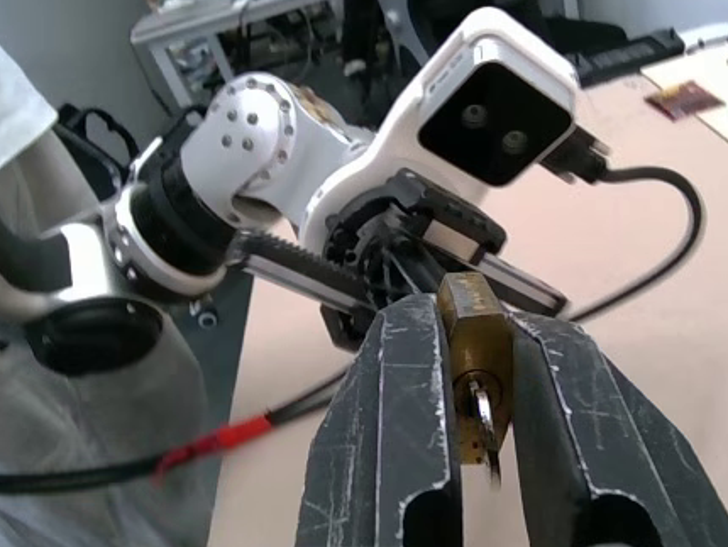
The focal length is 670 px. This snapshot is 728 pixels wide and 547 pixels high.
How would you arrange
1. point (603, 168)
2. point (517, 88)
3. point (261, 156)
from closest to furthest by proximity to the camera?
point (517, 88) → point (603, 168) → point (261, 156)

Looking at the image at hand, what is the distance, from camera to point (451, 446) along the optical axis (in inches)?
2.45

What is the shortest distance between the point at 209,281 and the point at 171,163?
64 mm

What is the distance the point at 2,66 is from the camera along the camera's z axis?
71.2 cm

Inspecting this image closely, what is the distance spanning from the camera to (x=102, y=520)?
750mm

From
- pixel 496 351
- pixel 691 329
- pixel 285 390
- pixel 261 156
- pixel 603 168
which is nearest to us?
pixel 496 351

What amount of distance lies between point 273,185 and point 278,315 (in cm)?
20.1

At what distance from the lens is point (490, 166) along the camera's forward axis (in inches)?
9.04

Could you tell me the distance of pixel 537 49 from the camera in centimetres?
21.1

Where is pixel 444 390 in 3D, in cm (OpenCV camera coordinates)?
(0.8, 1.2, 6.9)

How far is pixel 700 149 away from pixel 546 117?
36.3 centimetres

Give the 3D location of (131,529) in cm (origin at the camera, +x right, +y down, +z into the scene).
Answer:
(-26.8, 29.6, 79.1)

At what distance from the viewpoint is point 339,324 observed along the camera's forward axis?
0.217 m

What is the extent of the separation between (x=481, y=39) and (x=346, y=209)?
71 mm

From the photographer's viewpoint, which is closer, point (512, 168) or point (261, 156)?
point (512, 168)

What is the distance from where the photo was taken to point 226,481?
371mm

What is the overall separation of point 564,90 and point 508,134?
0.022 m

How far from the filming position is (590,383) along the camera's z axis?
0.234 feet

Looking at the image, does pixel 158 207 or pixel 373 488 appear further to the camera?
pixel 158 207

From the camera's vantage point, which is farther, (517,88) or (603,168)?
(603,168)

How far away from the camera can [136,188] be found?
13.52 inches

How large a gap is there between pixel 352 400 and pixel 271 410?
13.51 inches

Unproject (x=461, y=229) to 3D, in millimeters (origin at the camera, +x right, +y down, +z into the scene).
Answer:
(31, -14, 213)
